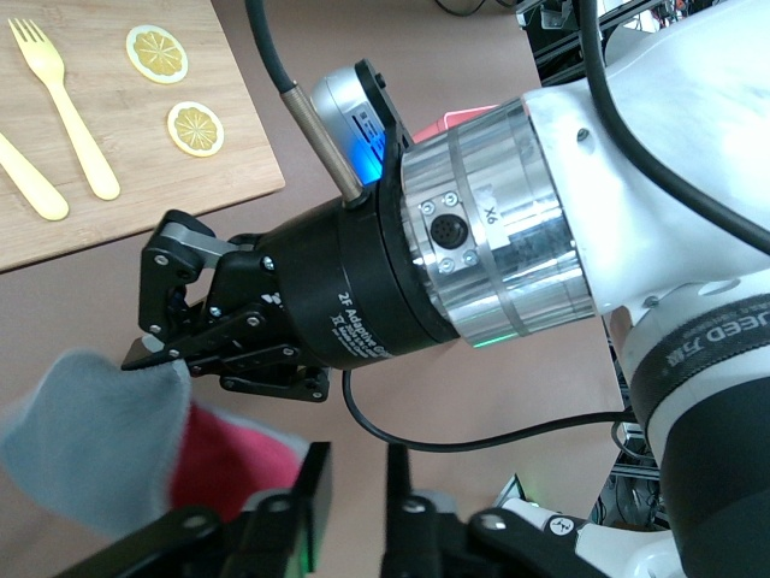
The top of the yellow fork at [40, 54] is 19 mm above the table.
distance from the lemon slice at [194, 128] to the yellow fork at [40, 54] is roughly 129 mm
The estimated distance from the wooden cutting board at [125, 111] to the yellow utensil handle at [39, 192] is 109 mm.
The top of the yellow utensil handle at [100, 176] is 19 mm above the table.
